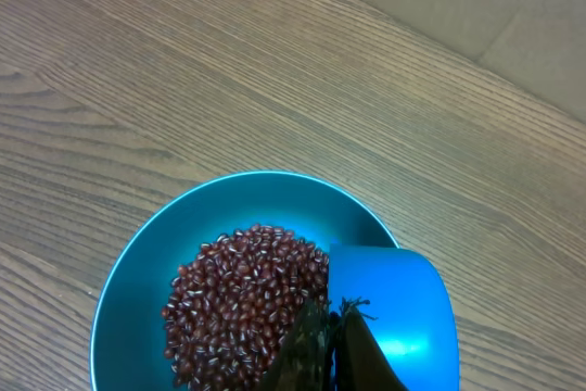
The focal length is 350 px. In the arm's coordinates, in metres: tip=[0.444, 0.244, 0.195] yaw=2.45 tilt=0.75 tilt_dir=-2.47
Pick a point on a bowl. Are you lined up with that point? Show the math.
Bowl: at (290, 200)
Where the gripper would land if lowered vertically: (297, 311)
Offset right in the picture ≈ -0.008 m
Offset up in the picture ≈ 0.070 m
Picture right, in the arm's axes = (cos(yaw), sin(yaw)) = (cos(2.45), sin(2.45)) = (-0.770, 0.638)
Picture up, in the arm's axes = (-sin(yaw), cos(yaw)) = (-0.638, -0.770)
Move = offset right · picture right + offset up · picture up = -0.008 · (-0.770, 0.638) + 0.070 · (-0.638, -0.770) = (-0.039, -0.059) m
New position = tip + move = (0.444, 0.244) + (-0.039, -0.059) = (0.405, 0.185) m
Length of the move = √((-0.039)² + (-0.059)²) = 0.071 m
Lined up (within 0.02 m)? 0.071 ≥ 0.02, so no
